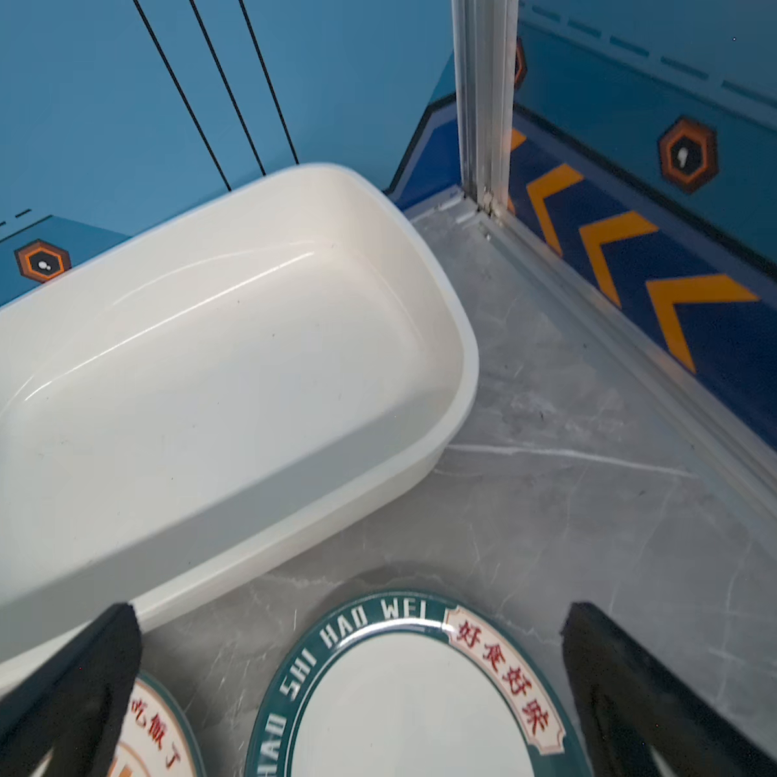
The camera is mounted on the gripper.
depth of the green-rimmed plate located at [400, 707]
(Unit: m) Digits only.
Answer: 0.252
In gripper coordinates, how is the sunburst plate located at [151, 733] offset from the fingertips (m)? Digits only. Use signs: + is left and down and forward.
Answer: (0.122, 0.223, 0.090)
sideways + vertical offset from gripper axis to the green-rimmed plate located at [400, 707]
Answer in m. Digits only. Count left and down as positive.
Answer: (-0.032, 0.186)
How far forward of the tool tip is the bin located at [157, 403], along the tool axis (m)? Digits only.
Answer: 0.305
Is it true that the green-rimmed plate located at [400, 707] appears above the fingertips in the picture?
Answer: no
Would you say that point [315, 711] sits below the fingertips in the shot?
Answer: yes
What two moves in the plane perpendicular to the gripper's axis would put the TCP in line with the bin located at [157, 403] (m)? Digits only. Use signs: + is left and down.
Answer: (0.180, 0.123)
